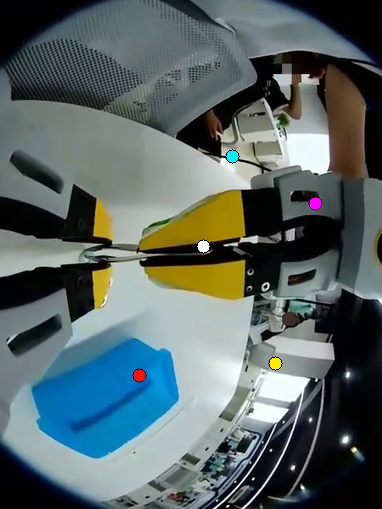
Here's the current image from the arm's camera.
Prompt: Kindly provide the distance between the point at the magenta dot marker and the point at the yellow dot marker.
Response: The direct distance between the point at the magenta dot marker and the point at the yellow dot marker works out to 4.582 meters.

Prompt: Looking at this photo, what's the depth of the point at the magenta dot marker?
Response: The camera sees the point at the magenta dot marker at a depth of 0.076 meters.

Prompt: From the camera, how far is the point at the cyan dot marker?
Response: The point at the cyan dot marker sits 2.270 meters from the camera.

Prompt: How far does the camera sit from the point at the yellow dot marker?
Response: The z-distance from the camera to the point at the yellow dot marker is 3.195 meters.

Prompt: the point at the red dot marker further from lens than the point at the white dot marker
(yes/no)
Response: yes

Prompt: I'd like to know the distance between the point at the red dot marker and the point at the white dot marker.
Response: From the point at the red dot marker to the point at the white dot marker it is 0.139 meters.

